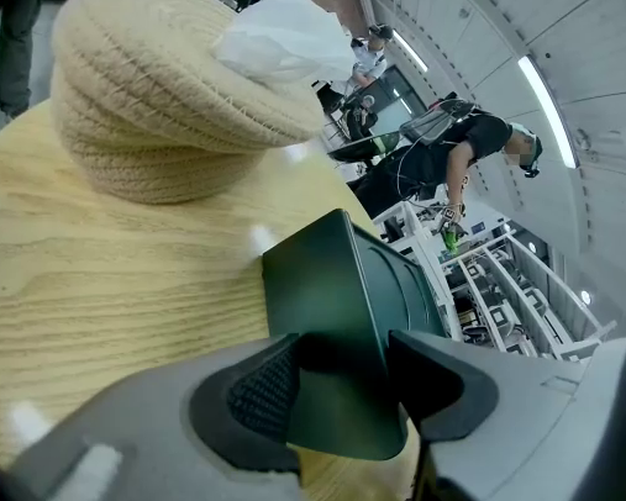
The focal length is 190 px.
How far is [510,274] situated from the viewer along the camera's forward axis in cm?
161.5

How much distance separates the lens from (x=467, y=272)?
2.113m

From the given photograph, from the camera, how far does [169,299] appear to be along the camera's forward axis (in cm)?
10.7

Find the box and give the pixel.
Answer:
(337, 291)

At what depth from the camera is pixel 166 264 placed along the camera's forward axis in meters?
0.113

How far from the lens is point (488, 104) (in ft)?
6.306
